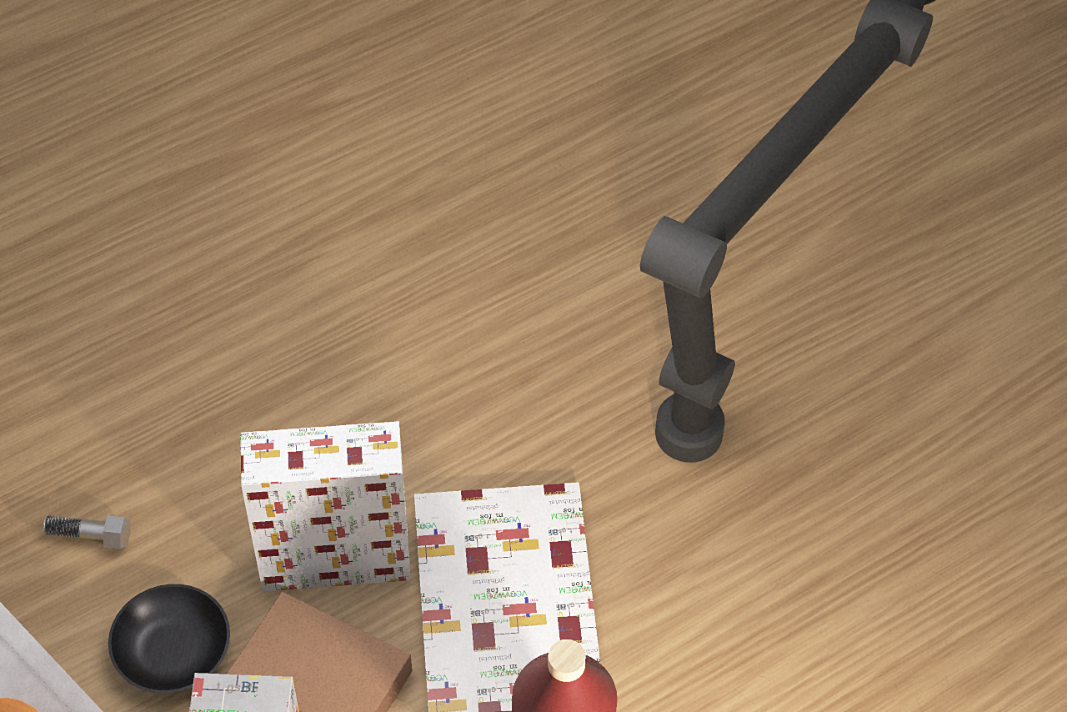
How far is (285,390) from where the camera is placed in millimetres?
2222

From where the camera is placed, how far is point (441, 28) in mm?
2510

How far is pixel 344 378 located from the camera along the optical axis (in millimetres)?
2232

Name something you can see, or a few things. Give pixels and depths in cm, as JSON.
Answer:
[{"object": "book", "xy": [499, 588], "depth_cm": 207.8}]

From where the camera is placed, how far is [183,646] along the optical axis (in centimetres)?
205.1

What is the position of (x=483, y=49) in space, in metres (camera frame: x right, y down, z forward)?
(-0.058, -0.359, 2.493)

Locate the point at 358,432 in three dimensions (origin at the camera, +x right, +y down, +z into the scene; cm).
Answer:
(-16.1, 7.0, 195.2)

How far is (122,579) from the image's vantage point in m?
2.096

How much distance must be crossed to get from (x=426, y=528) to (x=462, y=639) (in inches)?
5.06

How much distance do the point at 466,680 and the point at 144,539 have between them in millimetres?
361

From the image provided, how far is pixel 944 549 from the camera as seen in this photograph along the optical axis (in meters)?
2.124

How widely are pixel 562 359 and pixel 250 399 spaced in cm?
32.9

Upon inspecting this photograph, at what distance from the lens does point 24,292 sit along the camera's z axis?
7.512 feet

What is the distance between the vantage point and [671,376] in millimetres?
2083

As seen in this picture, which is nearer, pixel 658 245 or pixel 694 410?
pixel 658 245

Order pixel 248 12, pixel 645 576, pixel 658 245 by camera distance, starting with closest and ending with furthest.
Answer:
1. pixel 658 245
2. pixel 645 576
3. pixel 248 12

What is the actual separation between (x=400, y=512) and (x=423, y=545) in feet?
0.414

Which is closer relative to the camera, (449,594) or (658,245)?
(658,245)
